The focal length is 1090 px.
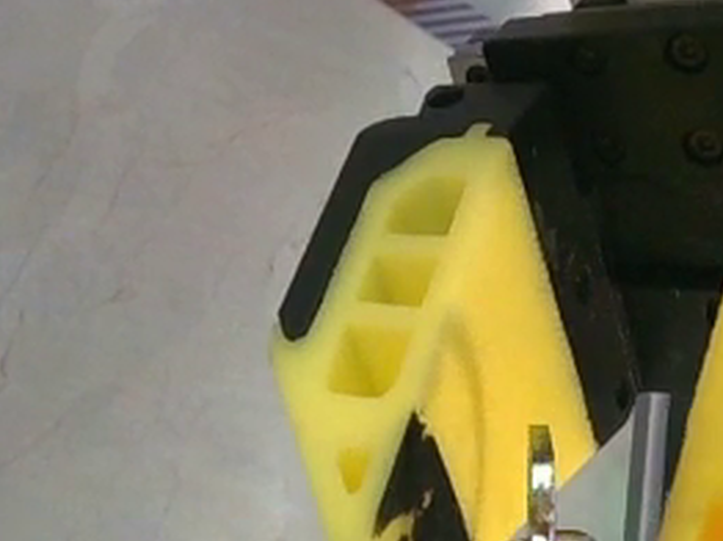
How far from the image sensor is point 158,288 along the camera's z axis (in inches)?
16.49

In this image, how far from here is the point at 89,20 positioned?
1.597ft

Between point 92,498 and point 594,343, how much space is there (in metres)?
0.232

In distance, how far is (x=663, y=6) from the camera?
15.2 cm

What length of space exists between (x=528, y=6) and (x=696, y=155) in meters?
0.527

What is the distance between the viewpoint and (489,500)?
0.462ft

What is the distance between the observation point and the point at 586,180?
17.0cm

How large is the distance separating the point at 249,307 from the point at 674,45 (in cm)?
30.3

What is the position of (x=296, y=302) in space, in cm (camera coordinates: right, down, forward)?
(-0.8, 0.4, 14.6)

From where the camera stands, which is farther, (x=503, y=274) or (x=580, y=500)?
(x=580, y=500)

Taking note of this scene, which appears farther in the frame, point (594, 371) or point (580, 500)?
point (580, 500)

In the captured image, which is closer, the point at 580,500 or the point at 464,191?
the point at 464,191

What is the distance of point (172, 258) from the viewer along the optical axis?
43.1cm

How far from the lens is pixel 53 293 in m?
0.398

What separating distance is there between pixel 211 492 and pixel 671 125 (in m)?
0.261

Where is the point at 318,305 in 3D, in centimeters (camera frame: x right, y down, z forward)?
(-0.5, 0.4, 14.3)

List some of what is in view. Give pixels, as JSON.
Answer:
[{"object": "key", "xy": [545, 509]}]

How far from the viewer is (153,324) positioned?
1.342 feet
